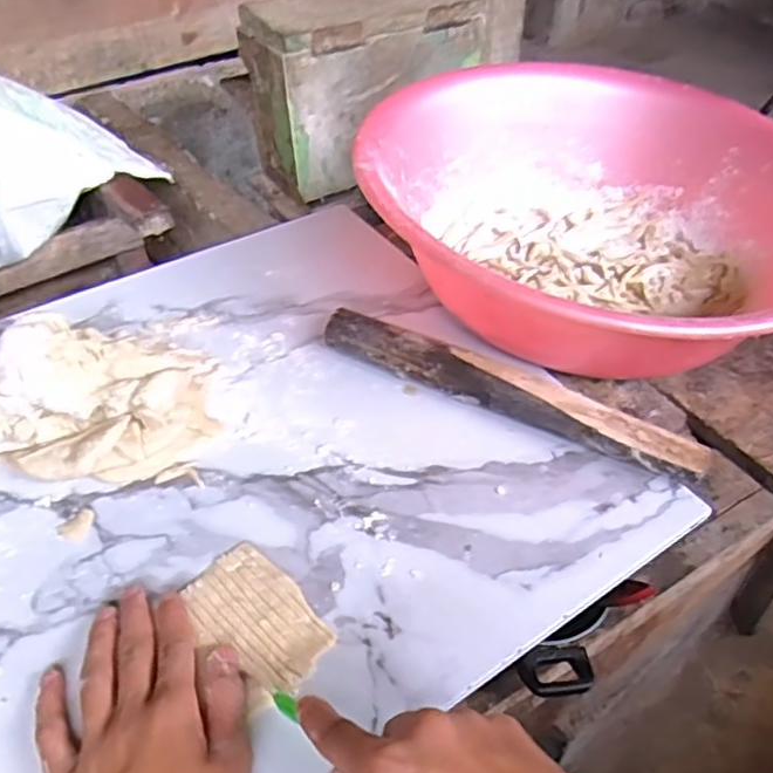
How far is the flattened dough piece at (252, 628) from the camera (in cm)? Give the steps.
Opposite edges: (184, 588), (297, 721)
Real size ≈ 10.3 cm
Apparent size = √((297 − 184)² + (721 − 588)²) = 175 px
Focal length ≈ 700 px
Distance from the camera = focal length × real size / apparent size = 700 × 10.3 / 175 = 41.2 cm
